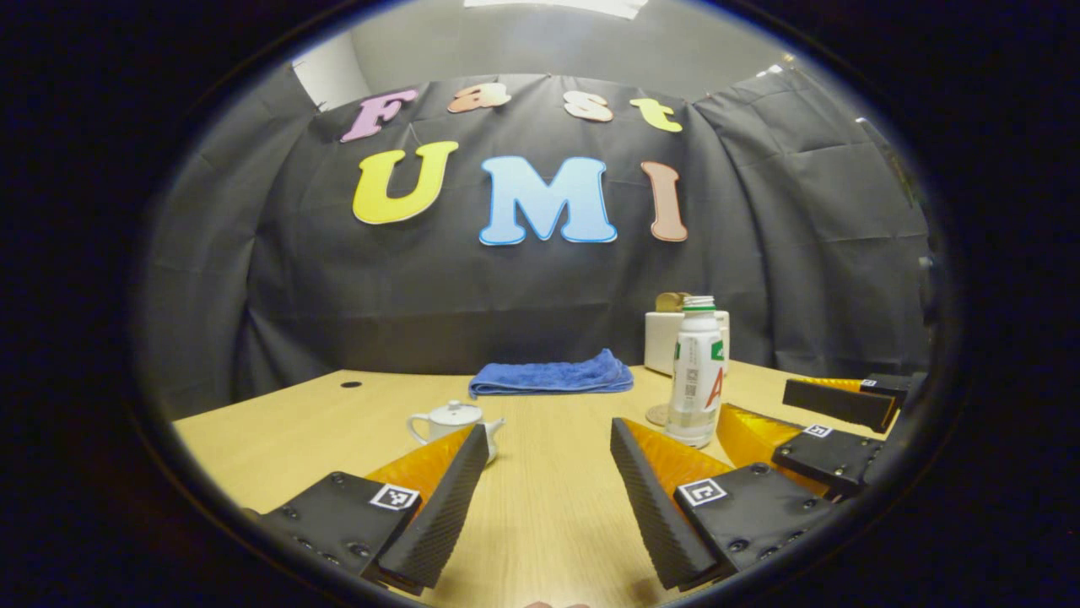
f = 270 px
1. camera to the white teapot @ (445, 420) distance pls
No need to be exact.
27 cm
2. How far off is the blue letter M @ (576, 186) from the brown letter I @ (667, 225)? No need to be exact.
32 cm
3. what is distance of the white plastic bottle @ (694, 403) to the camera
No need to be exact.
26 cm
